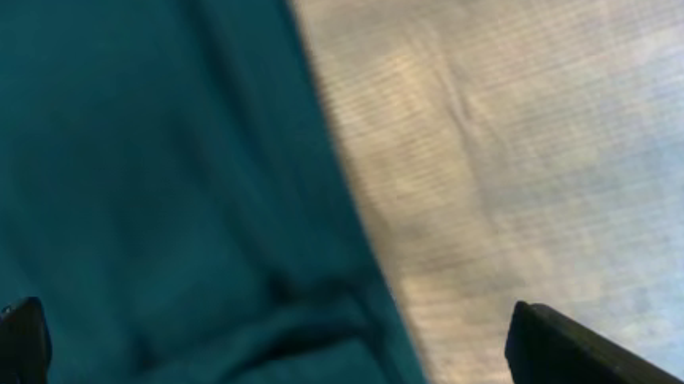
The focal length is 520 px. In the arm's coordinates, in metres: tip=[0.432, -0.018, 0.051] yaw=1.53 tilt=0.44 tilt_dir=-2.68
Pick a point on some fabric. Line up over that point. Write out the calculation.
Fabric: at (61, 143)
Going straight down, the gripper lands at: (336, 243)
Offset right in the image ≈ -0.096 m
Offset up in the image ≈ 0.028 m
Image right, in the arm's axes = (cos(yaw), sin(yaw)) = (cos(1.53), sin(1.53)) = (0.041, 0.999)
Image up, in the arm's axes = (-sin(yaw), cos(yaw)) = (-0.999, 0.041)
Move = offset right · image right + offset up · image up = -0.096 · (0.041, 0.999) + 0.028 · (-0.999, 0.041) = (-0.032, -0.095) m
Goal = tip + move = (0.432, -0.018) + (-0.032, -0.095) = (0.400, -0.113) m
Distance to move = √((-0.032)² + (-0.095)²) = 0.100 m
Lined up before moving (within 0.02 m)? 0.100 ≥ 0.02, so no
